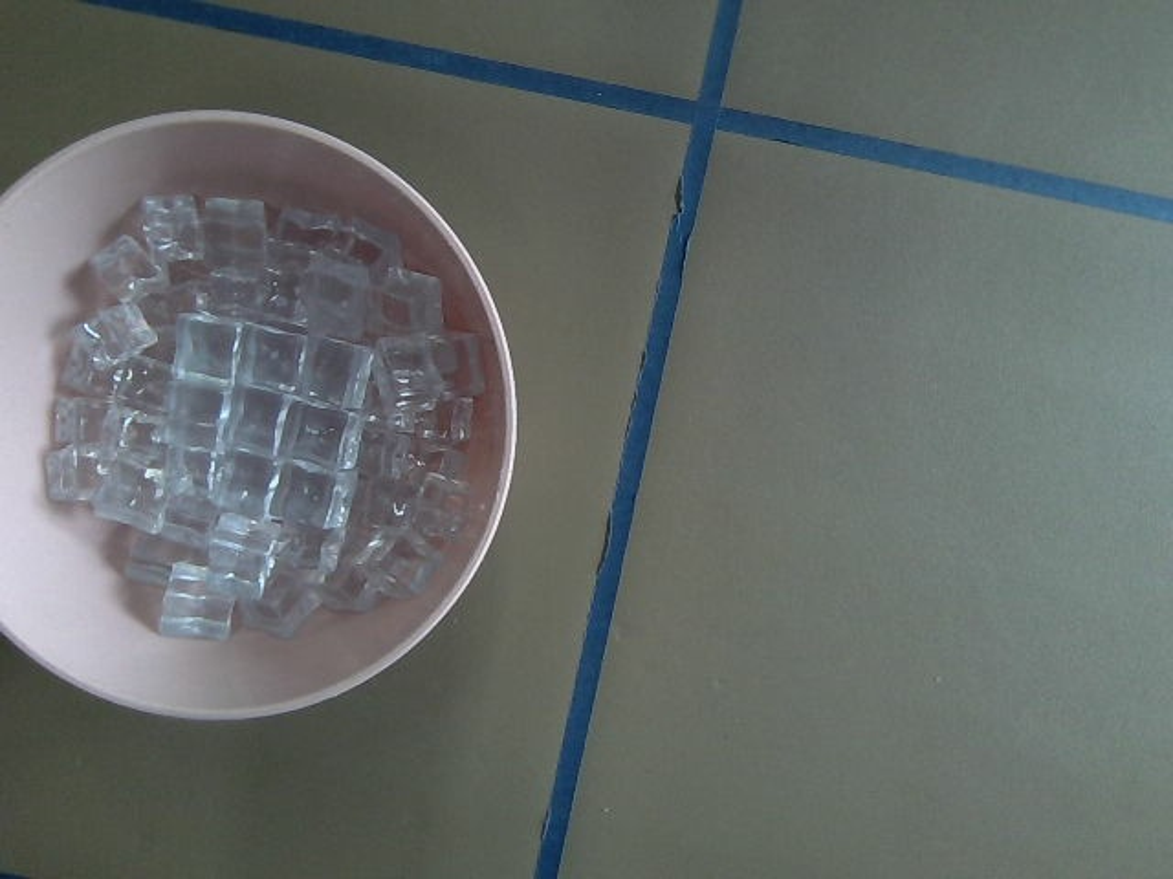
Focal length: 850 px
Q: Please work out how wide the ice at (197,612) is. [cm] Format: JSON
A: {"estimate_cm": 2.5}
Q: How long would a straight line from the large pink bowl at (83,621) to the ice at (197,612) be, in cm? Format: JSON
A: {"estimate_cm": 3.8}
